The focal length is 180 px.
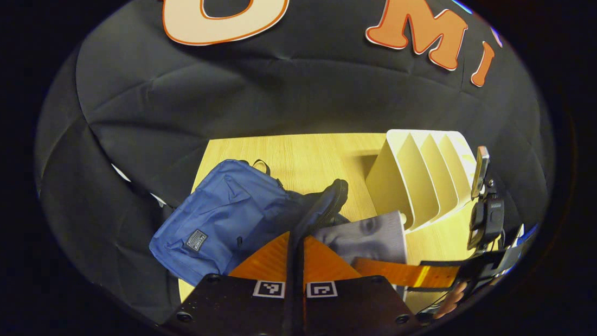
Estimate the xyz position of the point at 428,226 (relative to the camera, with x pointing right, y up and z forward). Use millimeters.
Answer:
(394, -201, 388)

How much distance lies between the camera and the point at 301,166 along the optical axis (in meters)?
0.531

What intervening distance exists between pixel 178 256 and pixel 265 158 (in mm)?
406

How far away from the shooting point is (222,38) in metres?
0.224

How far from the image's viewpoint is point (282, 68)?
0.338m

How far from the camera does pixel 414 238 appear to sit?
1.212ft

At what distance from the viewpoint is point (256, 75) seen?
1.141 ft

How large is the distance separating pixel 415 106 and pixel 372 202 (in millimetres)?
395

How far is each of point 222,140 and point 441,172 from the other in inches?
27.77

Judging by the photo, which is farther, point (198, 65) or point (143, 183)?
point (143, 183)

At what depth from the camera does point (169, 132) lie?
436mm

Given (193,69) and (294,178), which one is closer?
(193,69)

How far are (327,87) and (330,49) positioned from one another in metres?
0.122

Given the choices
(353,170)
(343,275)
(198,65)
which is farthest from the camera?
(353,170)

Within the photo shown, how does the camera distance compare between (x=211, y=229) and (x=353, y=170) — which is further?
(x=353, y=170)

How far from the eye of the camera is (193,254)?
0.809 ft

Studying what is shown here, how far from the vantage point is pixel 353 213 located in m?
0.435

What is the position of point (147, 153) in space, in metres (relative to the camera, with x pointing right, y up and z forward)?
(-0.557, 0.057, 0.459)

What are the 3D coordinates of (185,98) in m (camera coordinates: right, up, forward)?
(-0.298, 0.208, 0.354)

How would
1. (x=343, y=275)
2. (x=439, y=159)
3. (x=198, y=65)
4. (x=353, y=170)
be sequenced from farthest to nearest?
(x=353, y=170), (x=439, y=159), (x=198, y=65), (x=343, y=275)

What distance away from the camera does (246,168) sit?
0.383 meters

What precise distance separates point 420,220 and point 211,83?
645 mm

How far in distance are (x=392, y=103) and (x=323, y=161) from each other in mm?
312
